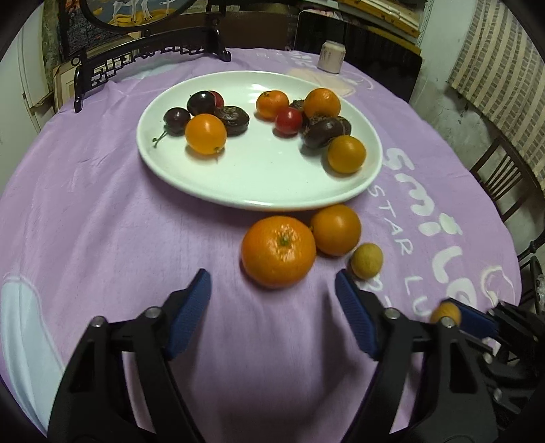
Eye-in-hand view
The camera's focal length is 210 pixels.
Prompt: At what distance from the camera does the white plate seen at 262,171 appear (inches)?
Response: 7.1 inches

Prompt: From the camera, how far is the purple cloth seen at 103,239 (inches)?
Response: 4.7 inches

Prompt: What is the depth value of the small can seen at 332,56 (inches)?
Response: 15.9 inches

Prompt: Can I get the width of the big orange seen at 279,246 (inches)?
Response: 1.7 inches

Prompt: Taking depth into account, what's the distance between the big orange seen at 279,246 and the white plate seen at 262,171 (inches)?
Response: 3.5 inches

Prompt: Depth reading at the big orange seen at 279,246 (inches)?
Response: 4.4 inches

